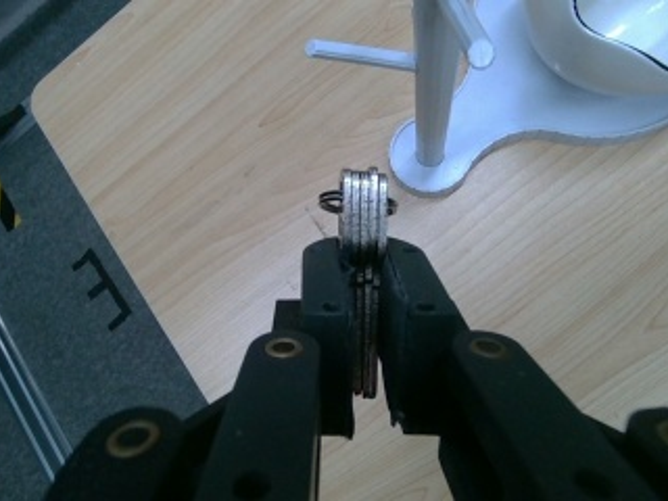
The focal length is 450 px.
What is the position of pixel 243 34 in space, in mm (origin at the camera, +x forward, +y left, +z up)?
(378, 77, 182)

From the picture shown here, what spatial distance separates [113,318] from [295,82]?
2.917 ft

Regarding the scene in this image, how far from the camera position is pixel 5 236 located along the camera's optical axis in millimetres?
1131

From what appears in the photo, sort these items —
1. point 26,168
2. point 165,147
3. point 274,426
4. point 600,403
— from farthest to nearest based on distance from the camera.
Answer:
1. point 26,168
2. point 165,147
3. point 600,403
4. point 274,426

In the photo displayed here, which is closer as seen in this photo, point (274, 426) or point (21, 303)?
point (274, 426)

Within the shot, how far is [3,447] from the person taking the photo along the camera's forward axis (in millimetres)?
1055

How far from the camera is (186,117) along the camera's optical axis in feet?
1.233

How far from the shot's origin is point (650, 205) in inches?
12.13

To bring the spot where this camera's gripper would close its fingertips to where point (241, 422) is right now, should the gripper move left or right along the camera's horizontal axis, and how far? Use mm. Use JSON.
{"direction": "left", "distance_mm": 16}

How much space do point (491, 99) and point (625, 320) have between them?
0.172 m

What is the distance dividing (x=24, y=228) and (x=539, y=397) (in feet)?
4.423

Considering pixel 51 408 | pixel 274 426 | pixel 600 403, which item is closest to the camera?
pixel 274 426

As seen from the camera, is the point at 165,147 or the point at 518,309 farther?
the point at 165,147

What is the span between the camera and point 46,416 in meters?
1.045

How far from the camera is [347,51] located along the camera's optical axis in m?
0.189

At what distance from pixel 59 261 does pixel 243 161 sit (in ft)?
3.134

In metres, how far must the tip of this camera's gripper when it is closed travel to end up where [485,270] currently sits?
0.229

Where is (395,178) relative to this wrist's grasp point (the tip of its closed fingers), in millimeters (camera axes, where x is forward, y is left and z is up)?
(220, -40, 60)

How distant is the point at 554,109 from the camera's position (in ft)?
1.034

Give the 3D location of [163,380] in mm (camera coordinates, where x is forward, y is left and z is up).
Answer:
(1002, 384, -294)

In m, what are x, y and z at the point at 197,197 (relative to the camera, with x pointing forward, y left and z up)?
(0.365, 0.112, 0.043)

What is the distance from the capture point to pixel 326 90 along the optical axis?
35.8 centimetres

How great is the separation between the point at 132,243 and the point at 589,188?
0.348m

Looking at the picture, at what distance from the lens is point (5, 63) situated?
1.176m

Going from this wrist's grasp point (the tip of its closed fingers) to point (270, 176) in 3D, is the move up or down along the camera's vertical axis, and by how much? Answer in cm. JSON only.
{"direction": "up", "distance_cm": 6.6}

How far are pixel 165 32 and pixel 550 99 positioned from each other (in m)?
0.318

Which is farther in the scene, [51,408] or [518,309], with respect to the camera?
[51,408]
